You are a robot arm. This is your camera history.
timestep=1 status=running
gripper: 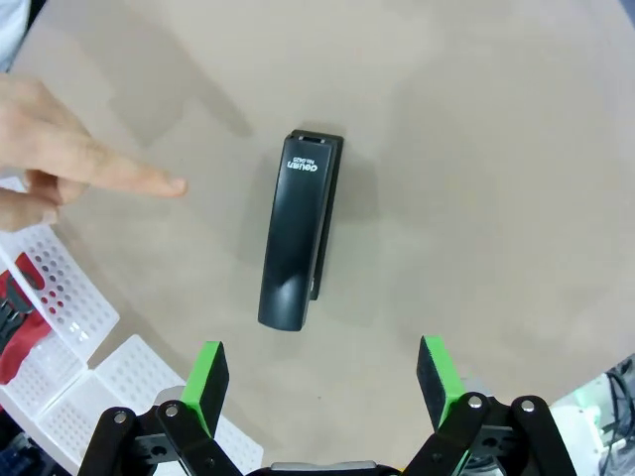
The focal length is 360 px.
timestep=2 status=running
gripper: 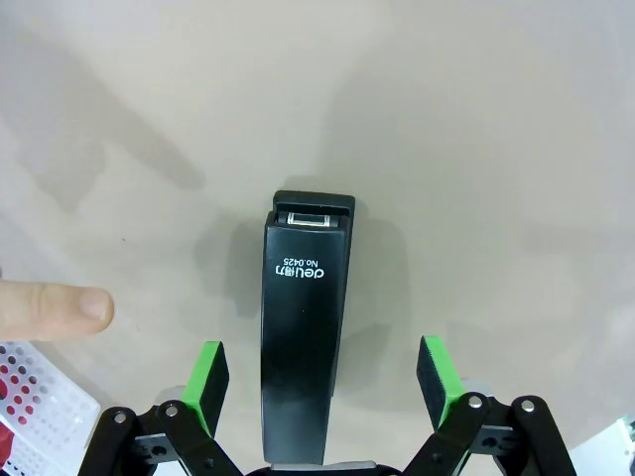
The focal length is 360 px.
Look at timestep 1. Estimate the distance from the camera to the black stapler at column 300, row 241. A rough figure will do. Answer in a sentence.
The black stapler at column 300, row 241 lies at roughly 203mm from the camera.
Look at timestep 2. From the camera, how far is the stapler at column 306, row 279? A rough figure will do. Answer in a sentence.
The distance from the camera to the stapler at column 306, row 279 comes out to 121mm.
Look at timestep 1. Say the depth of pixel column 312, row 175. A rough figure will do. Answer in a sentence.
The picture puts pixel column 312, row 175 at a depth of 193mm.
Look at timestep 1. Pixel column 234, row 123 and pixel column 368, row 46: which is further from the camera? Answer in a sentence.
Comparing pixel column 368, row 46 and pixel column 234, row 123, the more distant object is pixel column 234, row 123.
